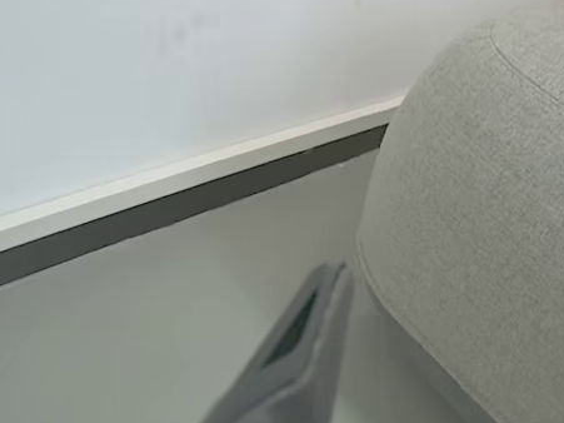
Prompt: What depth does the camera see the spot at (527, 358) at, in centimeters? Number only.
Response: 37.0

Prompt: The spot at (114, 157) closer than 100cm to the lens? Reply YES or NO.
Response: YES

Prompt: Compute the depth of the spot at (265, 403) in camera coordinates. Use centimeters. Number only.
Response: 8.1

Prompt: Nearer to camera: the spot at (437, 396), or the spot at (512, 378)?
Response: spot at (512, 378)

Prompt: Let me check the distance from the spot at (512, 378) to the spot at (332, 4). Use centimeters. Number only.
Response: 40.2

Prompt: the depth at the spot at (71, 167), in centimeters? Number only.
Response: 57.9

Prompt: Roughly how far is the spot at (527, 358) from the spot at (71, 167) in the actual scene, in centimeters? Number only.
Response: 40.8

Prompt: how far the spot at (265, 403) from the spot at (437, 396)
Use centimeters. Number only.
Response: 51.5

